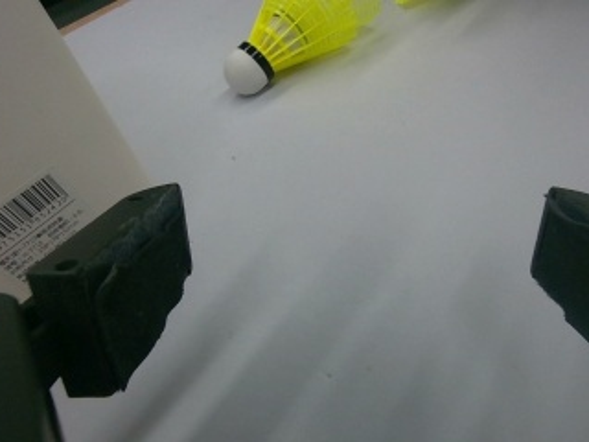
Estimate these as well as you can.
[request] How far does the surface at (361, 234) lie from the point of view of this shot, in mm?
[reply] 163
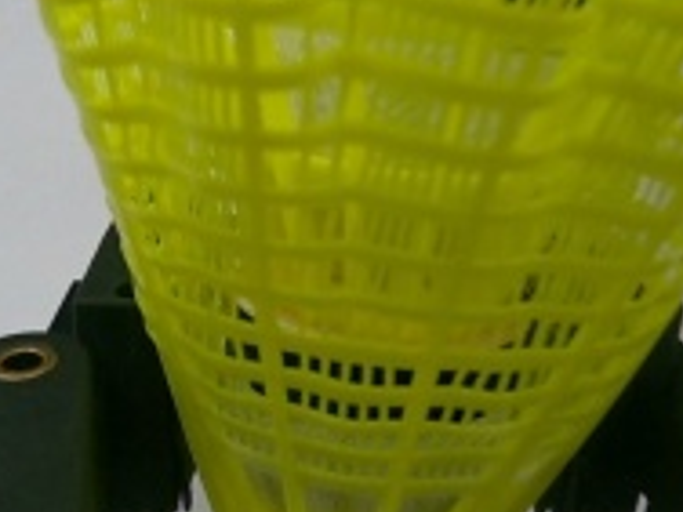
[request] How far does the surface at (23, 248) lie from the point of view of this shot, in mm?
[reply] 233
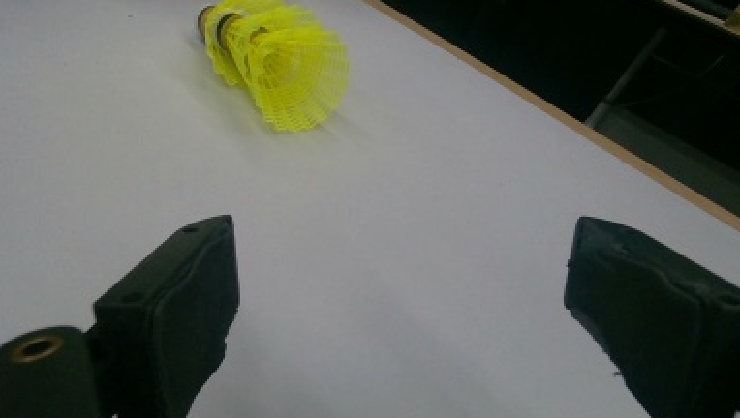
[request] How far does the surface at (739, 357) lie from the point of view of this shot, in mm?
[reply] 64
